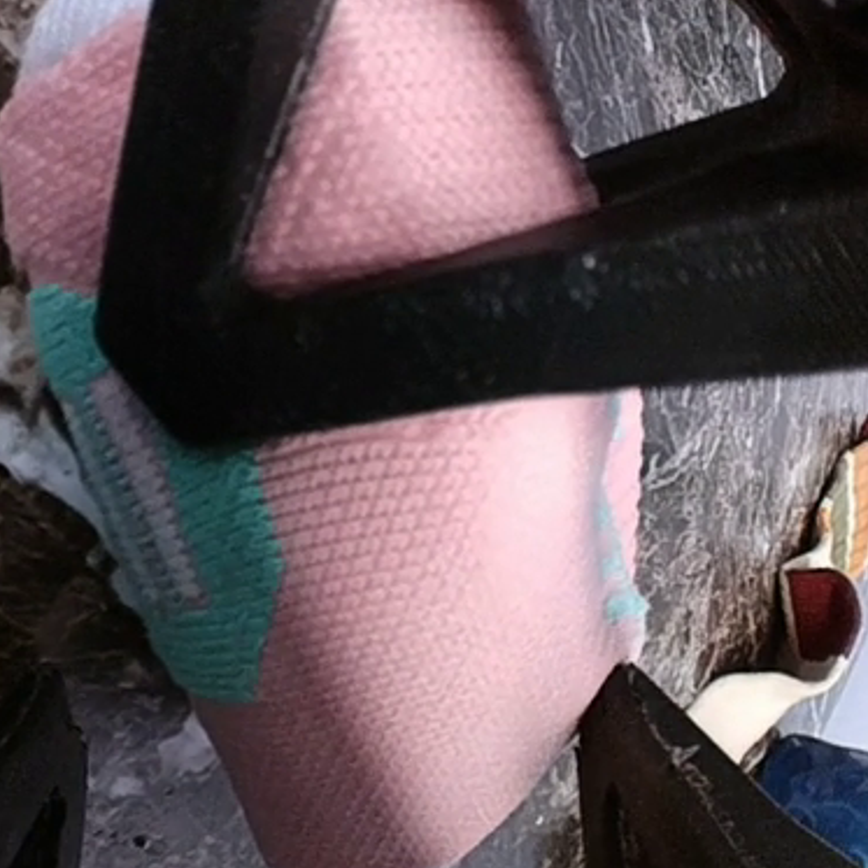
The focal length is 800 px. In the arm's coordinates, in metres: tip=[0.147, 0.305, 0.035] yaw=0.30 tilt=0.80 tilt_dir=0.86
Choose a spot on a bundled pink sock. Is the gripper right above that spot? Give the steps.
Bundled pink sock: pixel (389, 610)
Going straight down, the gripper lands at: (328, 753)
Error right in the picture ≈ -0.012 m, after correcting for the viewing angle (in raw pixels, the point is right of the landing spot)
Error up in the picture ≈ 0.031 m
Picture right, in the arm's axes = (cos(yaw), sin(yaw)) = (cos(0.30), sin(0.30)) = (0.955, 0.296)
Picture up, in the arm's axes = (-sin(yaw), cos(yaw)) = (-0.296, 0.955)
Move = error right × picture right + error up × picture up = -0.012 × (0.955, 0.296) + 0.031 × (-0.296, 0.955) = (-0.021, 0.026) m
New position = tip + move = (0.147, 0.305) + (-0.021, 0.026) = (0.126, 0.331) m
Length of the move = √((-0.021)² + 0.026²) = 0.033 m
Lined up (within 0.02 m)? 0.033 ≥ 0.02, so no
